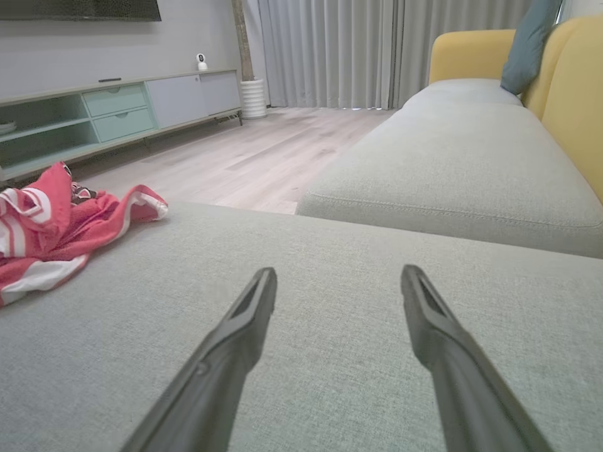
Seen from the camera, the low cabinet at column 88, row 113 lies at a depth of 7 ft.
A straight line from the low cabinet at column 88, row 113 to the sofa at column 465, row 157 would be 7 ft long.
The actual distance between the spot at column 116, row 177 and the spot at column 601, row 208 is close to 8 ft.
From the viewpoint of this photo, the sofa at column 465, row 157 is 2 ft away.
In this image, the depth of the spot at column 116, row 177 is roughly 7 ft.
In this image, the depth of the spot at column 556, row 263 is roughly 1 ft.
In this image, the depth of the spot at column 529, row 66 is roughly 4 ft.
